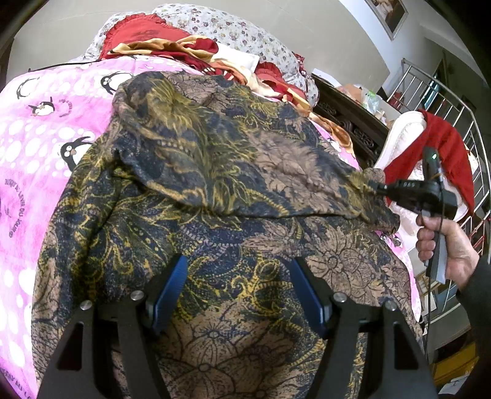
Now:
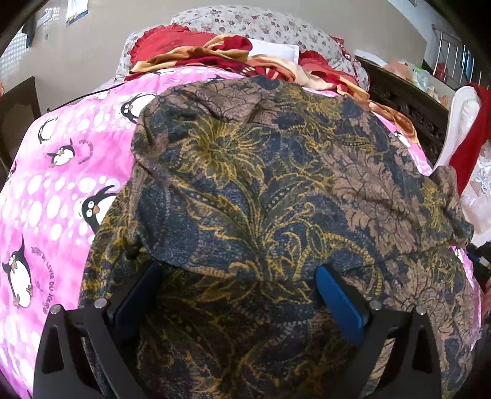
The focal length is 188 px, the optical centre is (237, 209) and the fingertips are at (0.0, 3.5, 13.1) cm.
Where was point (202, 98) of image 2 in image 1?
[171, 82]
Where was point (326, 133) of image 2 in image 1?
[263, 125]
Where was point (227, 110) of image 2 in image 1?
[189, 93]
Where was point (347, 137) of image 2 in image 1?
[279, 132]
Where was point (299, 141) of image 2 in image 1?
[233, 124]
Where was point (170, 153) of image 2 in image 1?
[142, 111]
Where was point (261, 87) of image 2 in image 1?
[217, 84]
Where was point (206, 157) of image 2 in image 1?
[167, 111]
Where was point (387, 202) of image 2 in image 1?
[302, 176]
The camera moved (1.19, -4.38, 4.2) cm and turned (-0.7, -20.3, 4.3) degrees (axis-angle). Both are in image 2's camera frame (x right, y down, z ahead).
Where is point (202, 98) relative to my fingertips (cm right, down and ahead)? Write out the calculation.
In image 1: (171, 82)
Lens distortion: too large to triangulate
Estimated depth ≈ 16.8 cm
Right of the camera ≈ -3.7 cm
Down from the camera ≈ -11.5 cm
Offset = (right, down, depth) - fingertips = (-3.7, -11.5, 16.8) - (0.0, 3.5, 13.1) = (-3.7, -15.0, 3.7) cm
If I closed now, would that point be between the fingertips? no
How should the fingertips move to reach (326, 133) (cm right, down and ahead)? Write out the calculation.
In image 1: (263, 125)
Lens distortion: too large to triangulate
Estimated depth ≈ 18.7 cm
Right of the camera ≈ 10.3 cm
Down from the camera ≈ -8.8 cm
Offset = (right, down, depth) - fingertips = (10.3, -8.8, 18.7) - (0.0, 3.5, 13.1) = (10.3, -12.3, 5.6) cm
If I closed now, would that point be between the fingertips? no
